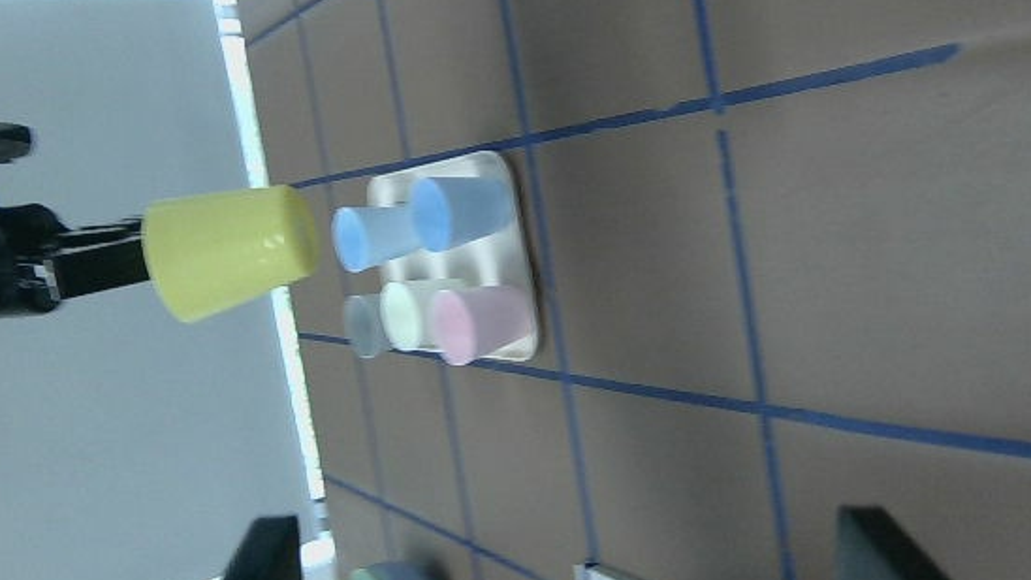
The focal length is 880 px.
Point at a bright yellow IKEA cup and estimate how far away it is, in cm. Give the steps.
Pixel: (221, 249)
Opposite edges: (150, 270), (310, 216)
Size in pixels = √((310 − 150)² + (270 − 216)²) = 169 px
Actual size ≈ 11.5 cm
Depth = focal length × actual size / size in pixels = 880 × 11.5 / 169 = 59.9 cm
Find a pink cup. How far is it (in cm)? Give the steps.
Pixel: (476, 321)
Opposite edges: (433, 329), (533, 320)
Size in pixels = √((533 − 433)² + (329 − 320)²) = 100 px
Actual size ≈ 10.1 cm
Depth = focal length × actual size / size in pixels = 880 × 10.1 / 100 = 88.9 cm
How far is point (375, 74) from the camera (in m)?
1.089
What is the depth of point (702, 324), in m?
0.712
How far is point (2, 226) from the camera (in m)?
0.589
